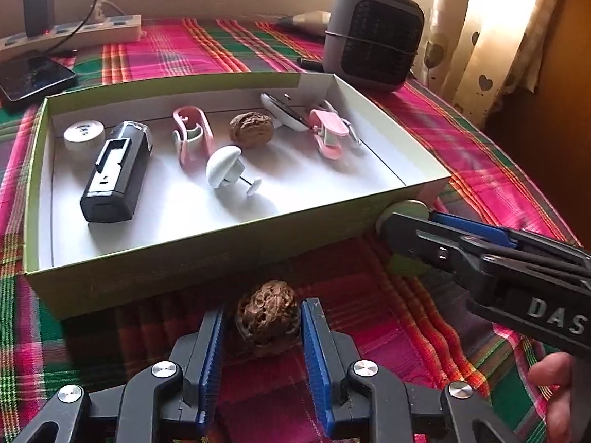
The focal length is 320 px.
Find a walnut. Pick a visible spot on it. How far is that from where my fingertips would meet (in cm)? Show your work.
Where the fingertips would meet: pixel (263, 311), depth: about 13.1 cm
Walnut: pixel (250, 130), depth: about 19.7 cm
Forward = object depth - fingertip depth = 19.7 - 13.1 = 6.6 cm
Right of the fingertips: about -0.8 cm
Down from the fingertips: about -9.8 cm
Total distance = sqrt(forward^2 + right^2 + down^2) = sqrt(6.6^2 + (-0.8)^2 + (-9.8)^2) = 11.8 cm
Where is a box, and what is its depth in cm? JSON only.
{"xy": [298, 195], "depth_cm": 19.3}
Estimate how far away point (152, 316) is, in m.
0.13
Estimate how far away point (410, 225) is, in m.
0.14
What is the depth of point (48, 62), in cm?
25.9
